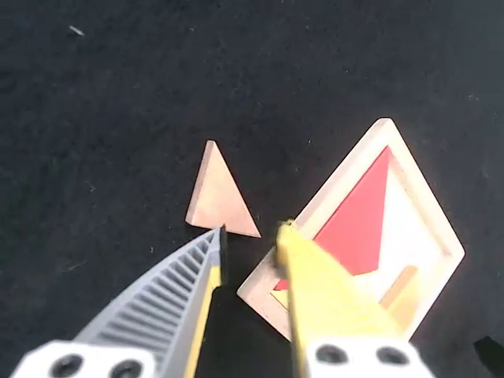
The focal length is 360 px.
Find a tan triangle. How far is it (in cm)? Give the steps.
Position in the image: (217, 205)
Opposite edges: (187, 211), (237, 187)
Apparent span = √((237 − 187)² + (211 − 187)²) = 55 px
Actual span ≈ 2.5 cm
Depth = focal length × actual span ÷ apparent span = 360 × 2.5 ÷ 55 = 16.4 cm
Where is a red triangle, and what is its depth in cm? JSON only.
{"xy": [350, 235], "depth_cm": 19.2}
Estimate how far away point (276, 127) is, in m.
0.168
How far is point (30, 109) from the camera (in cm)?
12.1
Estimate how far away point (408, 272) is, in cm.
22.0
